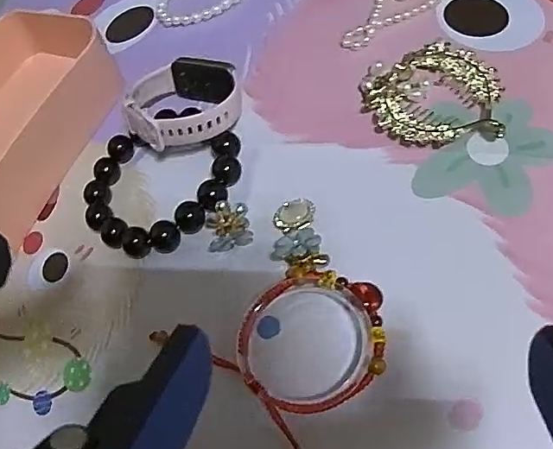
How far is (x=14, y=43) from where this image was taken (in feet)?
1.18

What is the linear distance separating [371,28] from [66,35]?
0.691 feet

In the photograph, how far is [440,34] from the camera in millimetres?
288

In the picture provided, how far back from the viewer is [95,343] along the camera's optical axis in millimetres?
245

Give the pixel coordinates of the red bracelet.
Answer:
(307, 346)

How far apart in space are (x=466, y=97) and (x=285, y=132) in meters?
0.10

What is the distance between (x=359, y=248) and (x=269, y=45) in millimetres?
151

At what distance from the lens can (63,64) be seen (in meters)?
0.36

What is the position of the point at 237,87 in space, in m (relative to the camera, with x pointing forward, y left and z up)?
(0.275, 0.022, 0.072)

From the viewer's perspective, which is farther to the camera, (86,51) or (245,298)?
(86,51)

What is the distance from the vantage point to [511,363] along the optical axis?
19.3cm

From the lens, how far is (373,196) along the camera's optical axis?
24.6 cm

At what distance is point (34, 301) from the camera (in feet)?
0.87

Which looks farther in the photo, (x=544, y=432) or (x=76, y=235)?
(x=76, y=235)

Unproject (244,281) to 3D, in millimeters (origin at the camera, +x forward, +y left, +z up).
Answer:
(241, 15, -26)

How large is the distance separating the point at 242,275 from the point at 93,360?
0.09 meters

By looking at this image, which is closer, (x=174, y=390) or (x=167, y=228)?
(x=174, y=390)

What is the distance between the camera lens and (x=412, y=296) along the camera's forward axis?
0.717 ft
